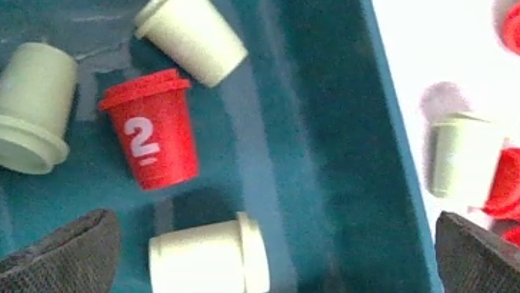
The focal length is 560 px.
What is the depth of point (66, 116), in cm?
21.4
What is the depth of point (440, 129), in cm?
27.4
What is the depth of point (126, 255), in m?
0.230
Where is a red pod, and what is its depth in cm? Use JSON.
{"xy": [149, 113], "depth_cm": 21.0}
